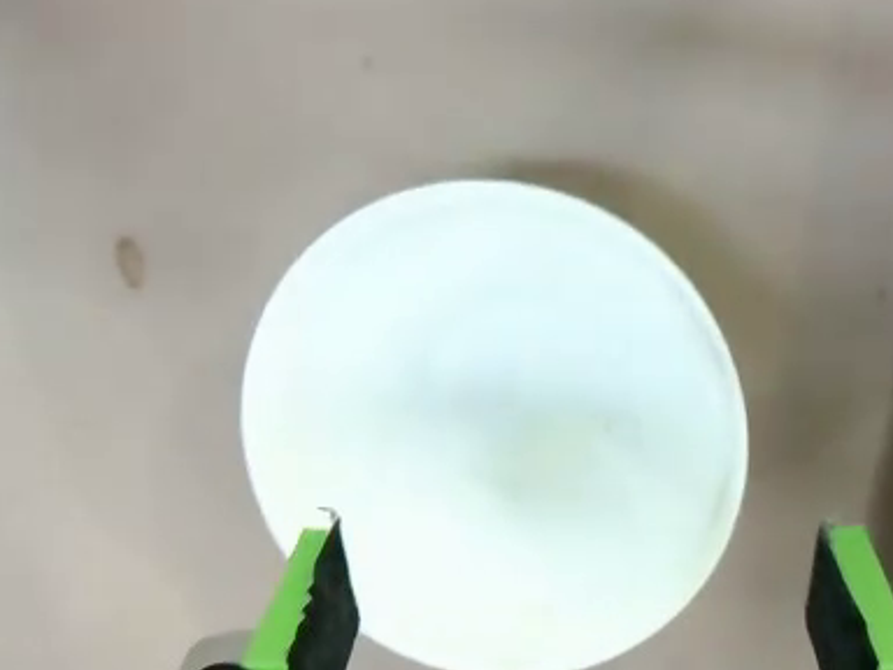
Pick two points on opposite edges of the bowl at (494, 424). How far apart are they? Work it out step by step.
Actual size ~ 11.4 cm
Opposite edges: (313, 241), (680, 608)
Apparent size = sqrt((680 - 313)**2 + (608 - 241)**2) = 519 px
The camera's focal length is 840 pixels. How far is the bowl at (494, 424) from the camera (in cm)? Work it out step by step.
Distance from the camera = focal length * actual size / apparent size = 840 * 11.4 / 519 = 18.5 cm
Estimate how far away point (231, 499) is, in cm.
24.7
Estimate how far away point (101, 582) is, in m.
0.264
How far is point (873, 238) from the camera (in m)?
0.206
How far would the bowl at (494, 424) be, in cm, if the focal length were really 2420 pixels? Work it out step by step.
Distance from the camera = focal length * actual size / apparent size = 2420 * 11.4 / 519 = 53.2 cm
